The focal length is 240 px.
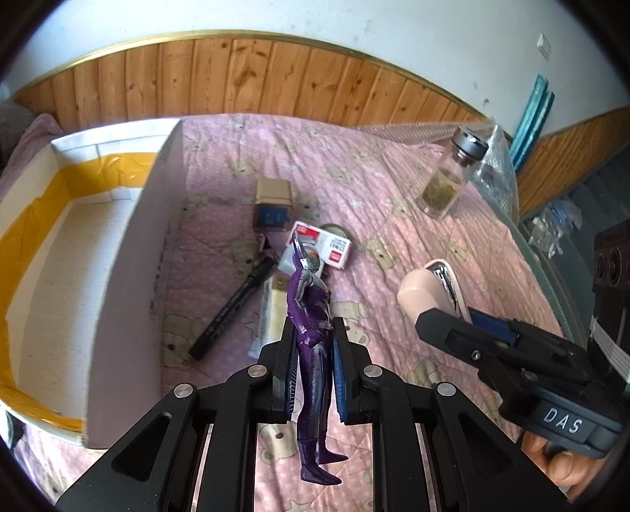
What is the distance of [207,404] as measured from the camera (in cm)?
6.6

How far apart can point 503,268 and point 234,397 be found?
55.2cm

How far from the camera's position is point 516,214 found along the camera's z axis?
685mm

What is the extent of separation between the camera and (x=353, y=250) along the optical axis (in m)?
0.32

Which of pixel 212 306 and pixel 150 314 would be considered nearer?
pixel 150 314

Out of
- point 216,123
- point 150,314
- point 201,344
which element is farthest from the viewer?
point 216,123

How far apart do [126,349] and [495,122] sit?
1082 millimetres

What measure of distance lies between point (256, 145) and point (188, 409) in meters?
0.47

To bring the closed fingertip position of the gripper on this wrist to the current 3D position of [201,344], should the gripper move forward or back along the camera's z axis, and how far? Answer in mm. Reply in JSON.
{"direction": "forward", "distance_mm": 60}

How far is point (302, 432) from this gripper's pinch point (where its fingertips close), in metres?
0.06

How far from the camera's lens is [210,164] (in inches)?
14.28

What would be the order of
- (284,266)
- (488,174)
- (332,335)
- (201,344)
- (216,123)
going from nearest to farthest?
(332,335)
(201,344)
(284,266)
(216,123)
(488,174)

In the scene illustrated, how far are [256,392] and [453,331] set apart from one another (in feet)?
0.31

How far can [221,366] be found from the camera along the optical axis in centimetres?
19.2

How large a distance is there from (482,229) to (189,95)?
778mm

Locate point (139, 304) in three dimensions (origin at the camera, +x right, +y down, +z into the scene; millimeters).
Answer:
(-120, 30, 137)

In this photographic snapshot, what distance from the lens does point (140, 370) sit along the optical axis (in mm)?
123

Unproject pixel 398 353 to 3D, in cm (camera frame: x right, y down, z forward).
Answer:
(9.5, 10.2, 24.2)

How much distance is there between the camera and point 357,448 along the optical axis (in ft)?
0.56

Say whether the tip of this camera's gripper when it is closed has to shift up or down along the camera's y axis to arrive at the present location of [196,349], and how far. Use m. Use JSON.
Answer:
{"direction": "down", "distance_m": 0.043}

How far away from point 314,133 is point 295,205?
0.29 meters

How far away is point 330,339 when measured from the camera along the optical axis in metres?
0.10

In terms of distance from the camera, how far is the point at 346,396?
0.07m

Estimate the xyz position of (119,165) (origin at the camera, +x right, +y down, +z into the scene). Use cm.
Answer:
(-25.3, -12.6, 22.7)

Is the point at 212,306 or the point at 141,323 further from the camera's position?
the point at 212,306

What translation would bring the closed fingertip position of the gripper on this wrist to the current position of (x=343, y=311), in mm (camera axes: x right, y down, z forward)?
(34, 20, 129)

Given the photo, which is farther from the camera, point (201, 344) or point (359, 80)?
point (359, 80)
